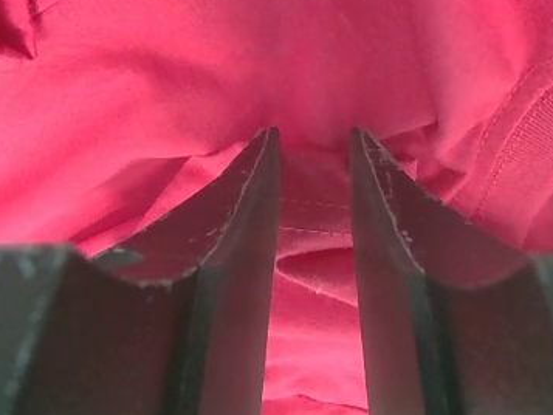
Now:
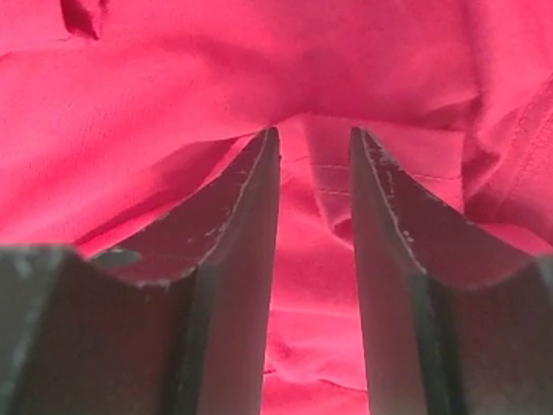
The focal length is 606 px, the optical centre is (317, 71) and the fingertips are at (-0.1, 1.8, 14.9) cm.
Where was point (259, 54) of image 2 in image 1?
[205, 71]
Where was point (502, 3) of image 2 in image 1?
[454, 16]
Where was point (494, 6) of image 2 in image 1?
[446, 20]
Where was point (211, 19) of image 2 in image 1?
[151, 34]
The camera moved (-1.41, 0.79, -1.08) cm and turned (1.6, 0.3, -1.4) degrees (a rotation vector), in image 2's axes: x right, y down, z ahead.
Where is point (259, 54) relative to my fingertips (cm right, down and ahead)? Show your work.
In image 1: (205, 71)
Lens distortion: small
With the camera's turn undone = (205, 71) rotated by (-1.6, -0.3, 1.4) degrees = (202, 85)
Parallax in x = 202 - 259 = -57 px
Pixels from centre = 202 - 317 = -115 px
Depth = (focal length · move right - pixels from centre · move ahead) / parallax = (606 · (-1.41) - (-115) · (-1.08)) / (-57) = (-854.46 - 124.2) / (-57) = -978.66 / (-57) = 17.2 cm
Right of the camera = (x - centre x) · depth / focal length = (259 - 317) · 17.2 / 606 = -1.6 cm
Down from the camera = (y - centre y) · depth / focal length = (54 - 71) · 17.2 / 606 = -0.5 cm
From the fingertips = (right, down, depth) - fingertips = (-1.6, -0.5, 17.2) - (-0.1, 1.8, 14.9) = (-1.5, -2.3, 2.3) cm
Between the fingers? no
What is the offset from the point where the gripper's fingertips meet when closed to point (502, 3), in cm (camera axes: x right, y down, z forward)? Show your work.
In image 1: (454, 16)
Lens distortion: small
With the camera's turn undone = (454, 16) rotated by (-1.6, -0.3, 1.4) degrees = (451, 36)
Parallax in x = 451 - 502 = -51 px
Pixels from centre = 451 - 317 = 134 px
Depth = (focal length · move right - pixels from centre · move ahead) / parallax = (606 · (-1.41) - 134 · (-1.08)) / (-51) = (-854.46 - (-144.72)) / (-51) = -709.74 / (-51) = 13.9 cm
Right of the camera = (x - centre x) · depth / focal length = (502 - 317) · 13.9 / 606 = 4.2 cm
Down from the camera = (y - centre y) · depth / focal length = (3 - 71) · 13.9 / 606 = -1.6 cm
From the fingertips = (right, down, depth) - fingertips = (4.2, -1.6, 13.9) - (-0.1, 1.8, 14.9) = (4.3, -3.4, -1.0) cm
Between the fingers? no
